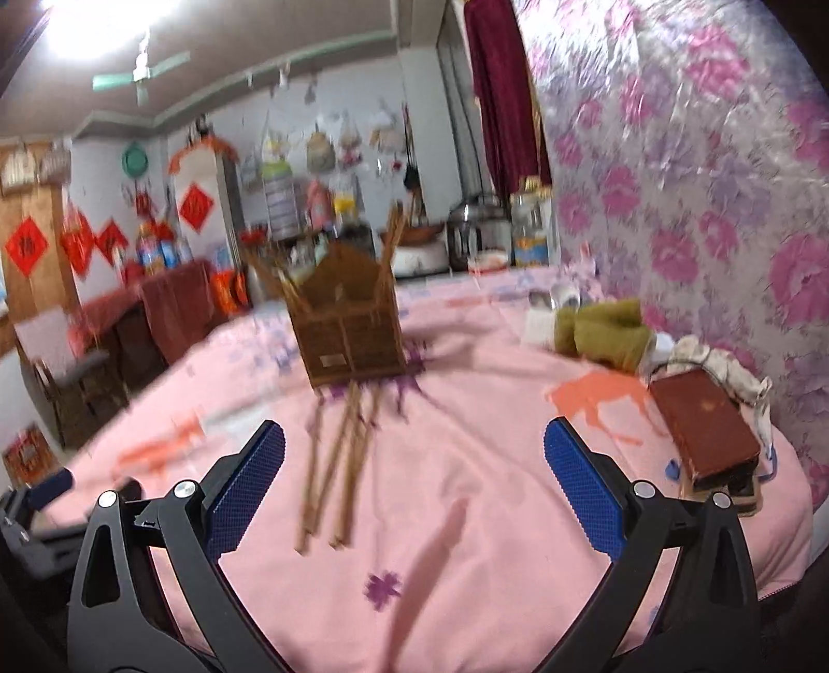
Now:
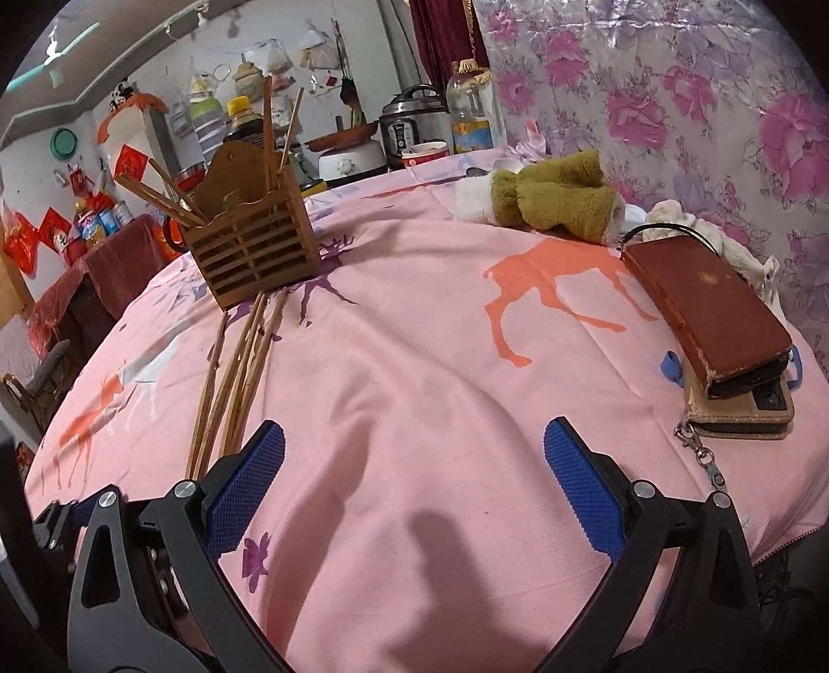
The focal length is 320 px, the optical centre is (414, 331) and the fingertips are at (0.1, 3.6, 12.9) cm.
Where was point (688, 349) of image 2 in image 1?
[684, 458]
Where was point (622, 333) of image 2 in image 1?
[641, 446]
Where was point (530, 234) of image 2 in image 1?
[582, 365]
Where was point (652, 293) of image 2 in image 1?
[666, 417]
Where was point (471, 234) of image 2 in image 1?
[536, 360]
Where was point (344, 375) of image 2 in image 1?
[443, 464]
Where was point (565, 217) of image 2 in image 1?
[610, 352]
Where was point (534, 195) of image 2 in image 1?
[587, 333]
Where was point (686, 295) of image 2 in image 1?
[689, 419]
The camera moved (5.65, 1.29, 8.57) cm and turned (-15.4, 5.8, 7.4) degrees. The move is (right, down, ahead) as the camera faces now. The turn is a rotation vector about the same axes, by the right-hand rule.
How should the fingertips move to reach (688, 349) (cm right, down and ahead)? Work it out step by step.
Same point in image 1: (684, 458)
Lens distortion: too large to triangulate
Depth by eye ≈ 13.6 cm
Right of the camera ≈ 16.1 cm
Down from the camera ≈ 1.1 cm
Offset = (right, down, depth) - fingertips = (16.1, 1.1, 13.6) - (0.1, 3.6, 12.9) = (16.0, -2.5, 0.7) cm
Between the fingers? no
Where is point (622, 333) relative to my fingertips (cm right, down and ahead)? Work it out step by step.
Same point in image 1: (641, 446)
Lens distortion: too large to triangulate
Depth by eye ≈ 18.3 cm
Right of the camera ≈ 14.0 cm
Down from the camera ≈ 0.1 cm
Offset = (right, down, depth) - fingertips = (14.0, 0.1, 18.3) - (0.1, 3.6, 12.9) = (13.9, -3.5, 5.4) cm
Between the fingers? no
